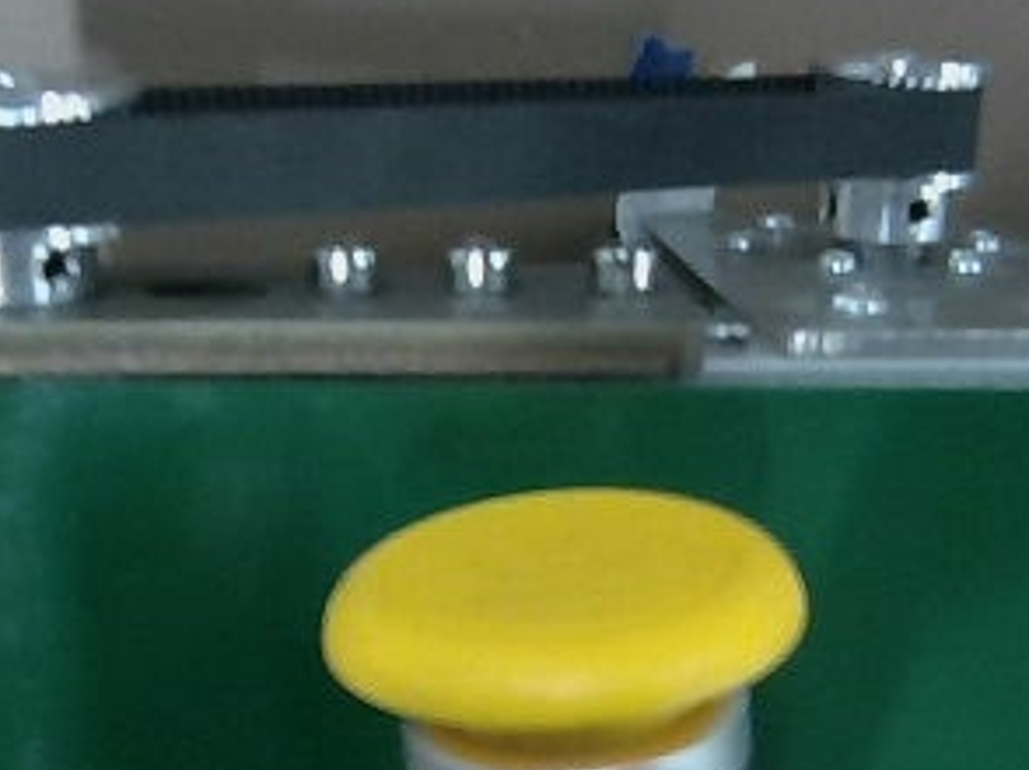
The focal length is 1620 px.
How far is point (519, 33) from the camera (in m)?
0.219
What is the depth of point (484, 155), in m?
0.169
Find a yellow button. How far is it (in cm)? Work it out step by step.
Location: (593, 610)
Endpoints: (327, 612), (806, 612)
Size in the image = 806 − 327 = 479 px
Physical size ≈ 4.0 cm
Distance = focal length × physical size ÷ size in the image = 1620 × 4.0 ÷ 479 = 13.5 cm
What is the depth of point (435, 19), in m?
0.218
